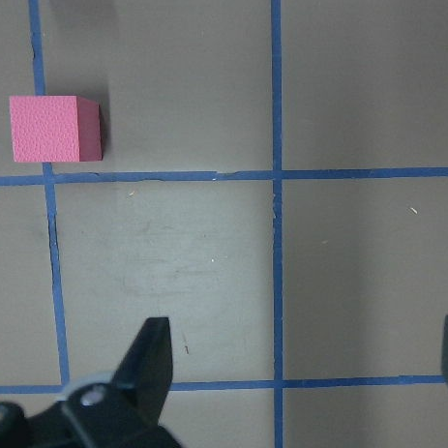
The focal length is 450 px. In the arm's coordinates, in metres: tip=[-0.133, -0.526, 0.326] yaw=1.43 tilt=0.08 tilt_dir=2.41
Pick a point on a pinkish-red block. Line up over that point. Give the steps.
Pinkish-red block: at (56, 129)
Going straight down, the gripper lands at: (277, 208)
Gap right in the picture ≈ -0.201 m
Gap up in the picture ≈ 0.084 m
Picture right, in the arm's axes = (cos(yaw), sin(yaw)) = (cos(1.43), sin(1.43)) = (0.140, 0.990)
Picture up, in the arm's axes = (-sin(yaw), cos(yaw)) = (-0.990, 0.140)
Move = gap right * picture right + gap up * picture up = -0.201 * (0.140, 0.990) + 0.084 * (-0.990, 0.140) = (-0.111, -0.187) m
Goal = tip + move = (-0.133, -0.526) + (-0.111, -0.187) = (-0.244, -0.713) m
Distance to move = sqrt((-0.111)^2 + (-0.187)^2) = 0.217 m
Lined up to begin with (within 0.02 m)? 0.217 >= 0.02, so no
